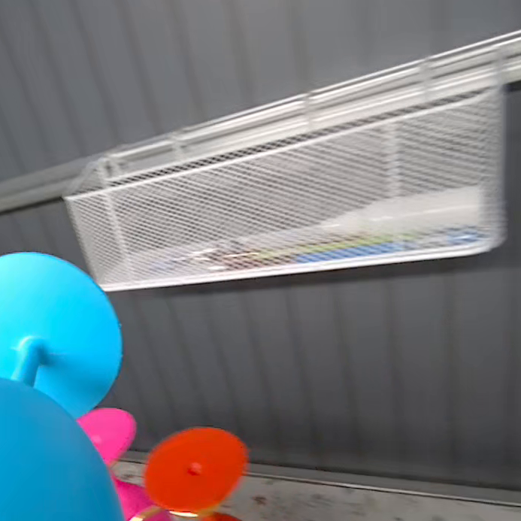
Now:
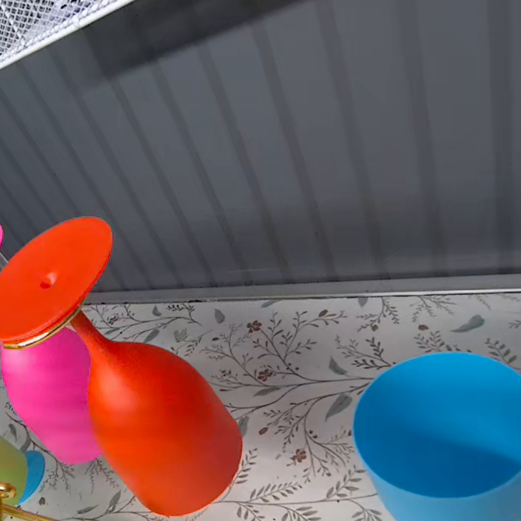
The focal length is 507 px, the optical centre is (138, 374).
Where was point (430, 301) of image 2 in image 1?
[401, 498]
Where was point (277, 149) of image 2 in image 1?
[290, 370]
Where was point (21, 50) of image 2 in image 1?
[130, 285]
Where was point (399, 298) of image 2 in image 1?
[377, 492]
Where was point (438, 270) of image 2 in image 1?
[404, 474]
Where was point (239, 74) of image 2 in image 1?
[269, 317]
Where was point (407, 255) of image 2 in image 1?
[381, 459]
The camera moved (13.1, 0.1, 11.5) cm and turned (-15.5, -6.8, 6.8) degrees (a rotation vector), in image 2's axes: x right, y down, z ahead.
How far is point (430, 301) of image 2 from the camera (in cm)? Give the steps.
In image 1: (401, 498)
Lens distortion: small, but non-square pixels can throw off triangulation
Estimated depth ≈ 50.0 cm
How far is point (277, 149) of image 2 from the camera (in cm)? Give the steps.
In image 1: (290, 370)
Lens distortion: small, but non-square pixels can throw off triangulation
Estimated depth ≈ 51.6 cm
